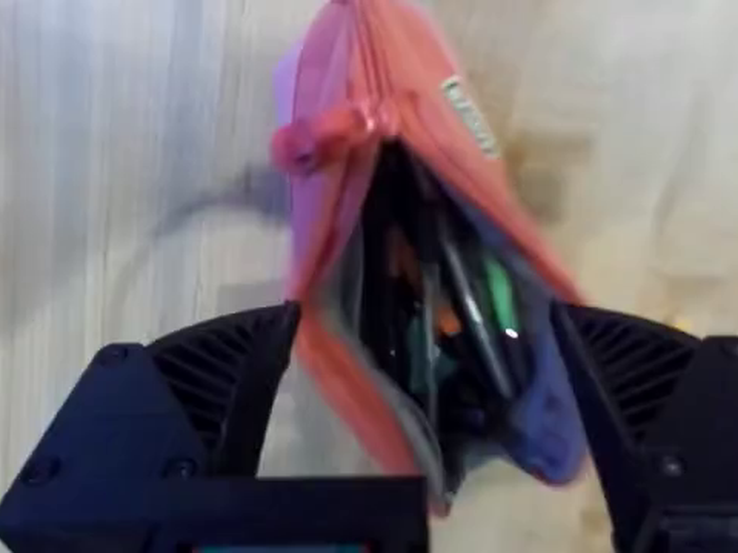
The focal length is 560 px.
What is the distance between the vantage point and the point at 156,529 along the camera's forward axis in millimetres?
117

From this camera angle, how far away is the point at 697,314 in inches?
11.64

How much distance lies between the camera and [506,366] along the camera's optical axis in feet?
0.86

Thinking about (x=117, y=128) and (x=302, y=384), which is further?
(x=302, y=384)

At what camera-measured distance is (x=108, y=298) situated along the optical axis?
0.29 meters

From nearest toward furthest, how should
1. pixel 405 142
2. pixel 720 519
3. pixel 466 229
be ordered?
pixel 720 519 < pixel 405 142 < pixel 466 229

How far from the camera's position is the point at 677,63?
0.853ft

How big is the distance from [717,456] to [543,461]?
11.5cm

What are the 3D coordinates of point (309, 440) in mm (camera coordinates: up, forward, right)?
(-90, 314, -32)

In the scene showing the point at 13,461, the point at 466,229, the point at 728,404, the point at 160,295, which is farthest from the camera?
the point at 13,461

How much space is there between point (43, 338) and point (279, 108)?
6.53 inches

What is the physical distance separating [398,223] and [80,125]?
0.508 ft

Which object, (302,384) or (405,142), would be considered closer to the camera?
(405,142)

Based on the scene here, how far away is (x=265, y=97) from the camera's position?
0.875 ft

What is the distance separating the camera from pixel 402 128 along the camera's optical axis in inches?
7.70

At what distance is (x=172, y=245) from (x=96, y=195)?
41 millimetres

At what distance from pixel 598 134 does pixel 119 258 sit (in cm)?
24.4

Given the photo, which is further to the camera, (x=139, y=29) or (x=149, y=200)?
(x=149, y=200)

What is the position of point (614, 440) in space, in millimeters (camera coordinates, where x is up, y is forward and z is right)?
(-46, 151, 68)

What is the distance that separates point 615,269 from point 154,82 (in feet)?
0.80

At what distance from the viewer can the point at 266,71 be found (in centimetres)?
26.4

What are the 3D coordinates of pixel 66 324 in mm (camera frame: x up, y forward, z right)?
(-24, 296, -150)

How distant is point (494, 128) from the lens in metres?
0.27
